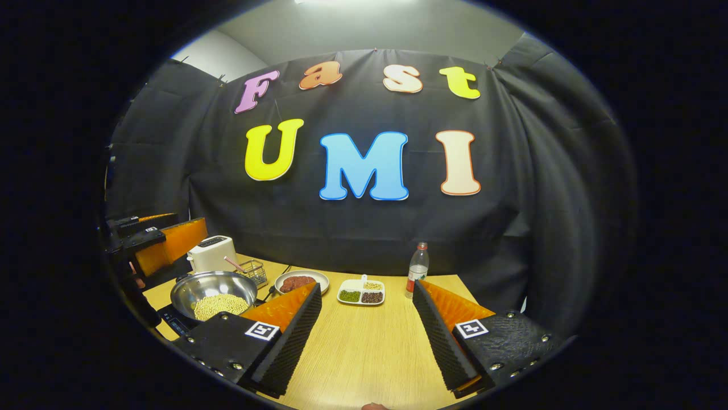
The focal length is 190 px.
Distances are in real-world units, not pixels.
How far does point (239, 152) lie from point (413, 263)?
0.947 metres

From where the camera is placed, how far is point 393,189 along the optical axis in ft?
2.301

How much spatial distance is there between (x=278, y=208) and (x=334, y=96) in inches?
25.41

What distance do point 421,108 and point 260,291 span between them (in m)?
1.049

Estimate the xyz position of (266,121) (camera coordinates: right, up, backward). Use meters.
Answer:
(-0.496, 0.502, -0.719)

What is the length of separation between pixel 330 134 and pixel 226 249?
2.315 ft

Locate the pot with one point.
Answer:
(212, 290)

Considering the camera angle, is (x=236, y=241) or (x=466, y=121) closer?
(x=466, y=121)

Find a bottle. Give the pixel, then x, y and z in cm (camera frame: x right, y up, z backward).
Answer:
(417, 269), at (16.5, -21.6, -53.6)

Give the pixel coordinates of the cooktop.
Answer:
[172,323]

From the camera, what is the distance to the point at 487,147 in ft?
2.053

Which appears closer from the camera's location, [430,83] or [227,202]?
[430,83]

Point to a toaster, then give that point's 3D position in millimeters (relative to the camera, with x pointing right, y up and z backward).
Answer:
(211, 253), at (-581, -189, -491)

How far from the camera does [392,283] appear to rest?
0.661 m

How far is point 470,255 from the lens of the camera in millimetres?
660

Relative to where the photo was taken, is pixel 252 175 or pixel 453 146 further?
pixel 252 175

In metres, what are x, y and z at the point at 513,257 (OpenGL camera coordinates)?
(0.664, -0.242, -0.599)

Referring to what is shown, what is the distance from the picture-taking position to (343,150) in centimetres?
71.1

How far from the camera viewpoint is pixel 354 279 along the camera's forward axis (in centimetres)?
69.3

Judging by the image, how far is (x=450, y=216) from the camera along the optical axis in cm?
67.2

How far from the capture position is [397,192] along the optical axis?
2.298ft

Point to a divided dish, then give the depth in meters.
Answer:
(362,291), 0.582 meters

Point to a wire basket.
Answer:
(254,271)
